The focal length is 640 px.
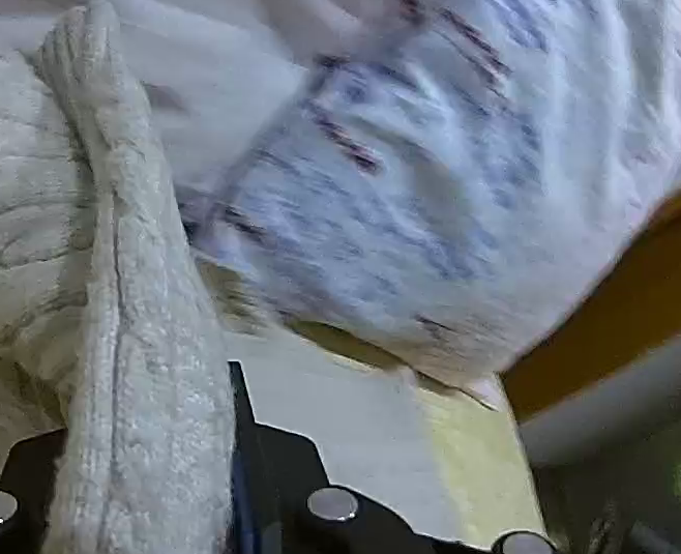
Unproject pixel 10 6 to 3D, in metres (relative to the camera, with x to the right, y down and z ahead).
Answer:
(-0.101, -0.086, 0.170)

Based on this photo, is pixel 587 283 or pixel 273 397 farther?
pixel 587 283

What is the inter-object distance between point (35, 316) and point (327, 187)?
0.214 metres

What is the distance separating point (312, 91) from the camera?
313mm

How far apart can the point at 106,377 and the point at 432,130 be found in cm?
26.0

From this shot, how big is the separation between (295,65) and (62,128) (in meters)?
0.180

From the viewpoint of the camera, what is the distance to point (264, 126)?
11.41 inches

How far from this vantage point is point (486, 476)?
595 mm

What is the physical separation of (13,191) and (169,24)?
0.390ft

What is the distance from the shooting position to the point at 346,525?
0.080 meters

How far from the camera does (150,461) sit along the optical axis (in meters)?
0.083

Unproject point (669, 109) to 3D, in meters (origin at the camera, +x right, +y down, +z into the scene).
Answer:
(0.265, -0.119, 0.443)

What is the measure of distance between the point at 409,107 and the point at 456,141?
0.034 metres

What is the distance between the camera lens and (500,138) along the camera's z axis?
1.126ft

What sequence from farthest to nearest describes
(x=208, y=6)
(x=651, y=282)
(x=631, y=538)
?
(x=651, y=282)
(x=208, y=6)
(x=631, y=538)

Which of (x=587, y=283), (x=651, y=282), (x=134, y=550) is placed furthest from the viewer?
(x=651, y=282)

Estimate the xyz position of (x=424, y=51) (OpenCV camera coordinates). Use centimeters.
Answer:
(4.7, -11.1, 30.9)

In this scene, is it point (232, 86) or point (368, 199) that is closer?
point (232, 86)

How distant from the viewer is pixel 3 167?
0.113 m

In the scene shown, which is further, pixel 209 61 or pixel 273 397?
pixel 273 397

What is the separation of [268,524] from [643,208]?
0.524 meters

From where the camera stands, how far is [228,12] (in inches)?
8.85

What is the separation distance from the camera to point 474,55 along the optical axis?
1.018 feet
